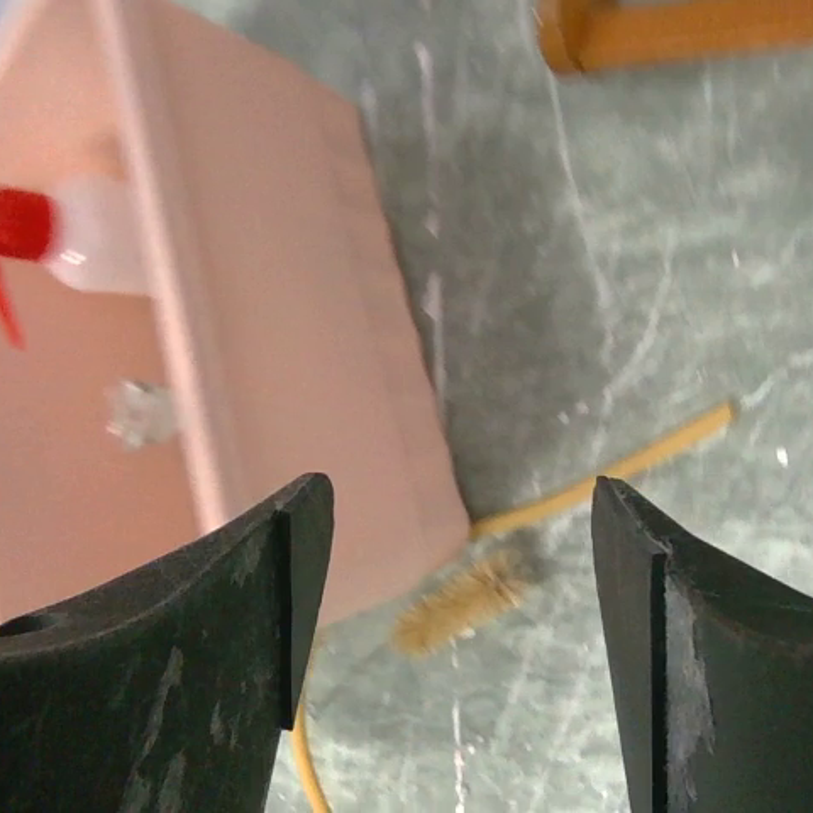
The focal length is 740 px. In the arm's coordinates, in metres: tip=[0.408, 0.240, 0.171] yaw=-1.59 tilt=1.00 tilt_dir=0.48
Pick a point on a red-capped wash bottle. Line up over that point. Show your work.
Red-capped wash bottle: at (65, 229)
Going straight down, the gripper lands at: (734, 438)
Offset right in the picture ~ -0.286 m
Offset up in the picture ~ 0.096 m
Picture right, in the arm's axes = (cos(yaw), sin(yaw)) = (cos(-1.59), sin(-1.59)) = (-0.019, -1.000)
Picture up, in the arm's axes = (-sin(yaw), cos(yaw)) = (1.000, -0.019)
Move = offset right * picture right + offset up * picture up = -0.286 * (-0.019, -1.000) + 0.096 * (1.000, -0.019) = (0.101, 0.284) m
Goal = tip + move = (0.408, 0.240) + (0.101, 0.284) = (0.509, 0.524) m
Distance to move = sqrt(0.101**2 + 0.284**2) = 0.301 m
Lined up before the move (within 0.02 m)? 0.301 >= 0.02, so no
